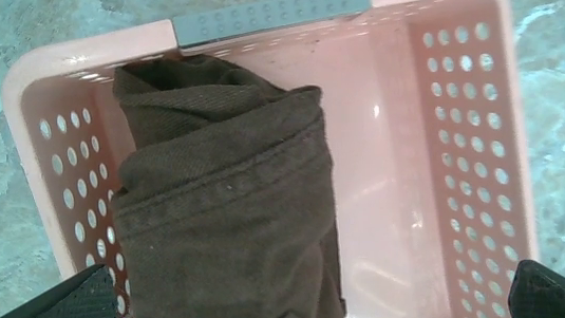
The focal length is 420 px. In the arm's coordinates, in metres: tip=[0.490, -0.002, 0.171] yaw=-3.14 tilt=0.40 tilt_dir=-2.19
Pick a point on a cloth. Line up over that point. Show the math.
Cloth: at (234, 236)
Going straight down, the gripper lands at: (277, 218)
Offset right in the picture ~ -0.015 m
Offset up in the picture ~ -0.005 m
Picture right, in the arm's axes = (cos(yaw), sin(yaw)) = (cos(-3.14), sin(-3.14)) = (-1.000, -0.002)
Picture up, in the arm's axes = (-sin(yaw), cos(yaw)) = (0.002, -1.000)
Move = offset right * picture right + offset up * picture up = -0.015 * (-1.000, -0.002) + (-0.005) * (0.002, -1.000) = (0.015, 0.005) m
New position = tip + move = (0.490, -0.002) + (0.015, 0.005) = (0.505, 0.003) m
Distance to move = sqrt(0.015**2 + 0.005**2) = 0.016 m
Already lined up (within 0.02 m)? 0.016 < 0.02, so yes
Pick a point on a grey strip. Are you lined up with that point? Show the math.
Grey strip: at (272, 13)
Going straight down, the gripper lands at: (277, 218)
Offset right in the picture ~ 0.004 m
Offset up in the picture ~ 0.073 m
Picture right, in the arm's axes = (cos(yaw), sin(yaw)) = (cos(-3.14), sin(-3.14)) = (-1.000, -0.002)
Picture up, in the arm's axes = (-sin(yaw), cos(yaw)) = (0.002, -1.000)
Move = offset right * picture right + offset up * picture up = 0.004 * (-1.000, -0.002) + 0.073 * (0.002, -1.000) = (-0.004, -0.073) m
New position = tip + move = (0.490, -0.002) + (-0.004, -0.073) = (0.486, -0.075) m
Distance to move = sqrt((-0.004)**2 + (-0.073)**2) = 0.073 m
Lined up (within 0.02 m)? 0.073 >= 0.02, so no
